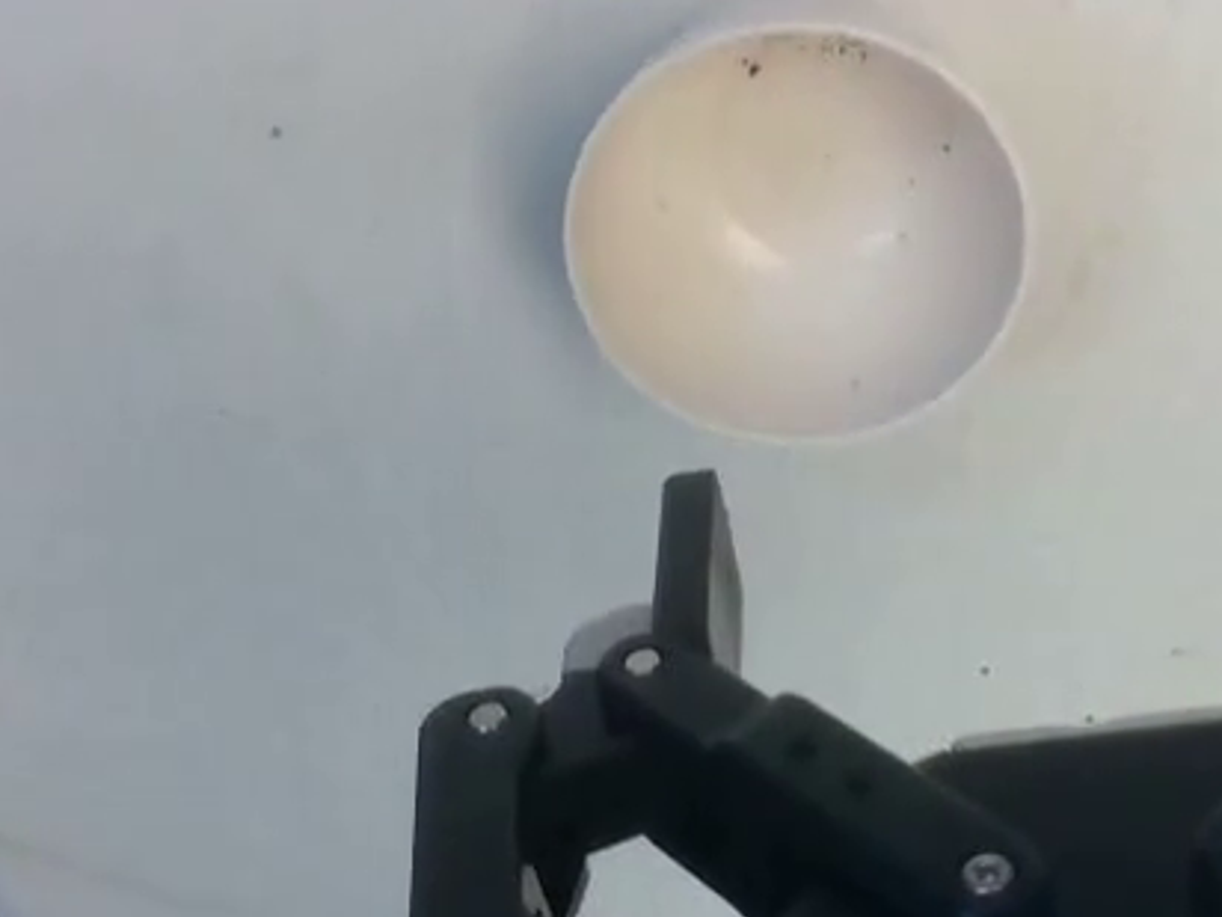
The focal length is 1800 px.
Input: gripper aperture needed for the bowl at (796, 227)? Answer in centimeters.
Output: 11.6 centimeters
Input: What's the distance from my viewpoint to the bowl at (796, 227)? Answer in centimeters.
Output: 50.3 centimeters
